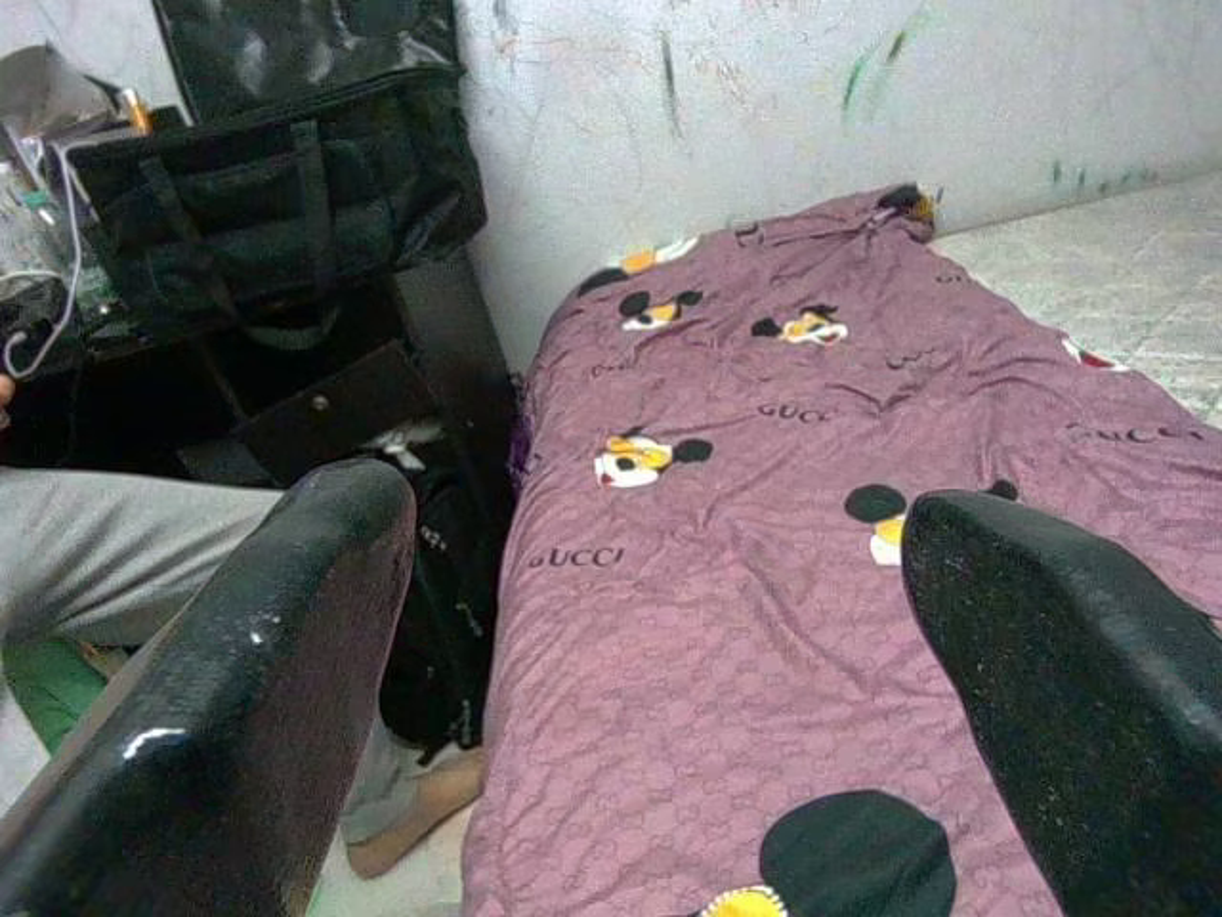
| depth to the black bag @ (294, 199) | 96.1 cm |
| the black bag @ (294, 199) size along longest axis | 48.1 cm |
